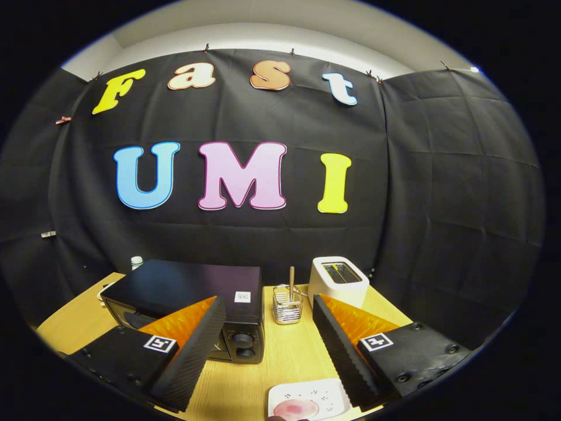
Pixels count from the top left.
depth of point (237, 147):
77.2 cm.
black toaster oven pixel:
(188, 292)
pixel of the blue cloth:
Not visible.
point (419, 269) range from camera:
74.0 cm.
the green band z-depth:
Not visible.
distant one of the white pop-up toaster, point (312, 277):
Point (312, 277).
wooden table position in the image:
(290, 356)
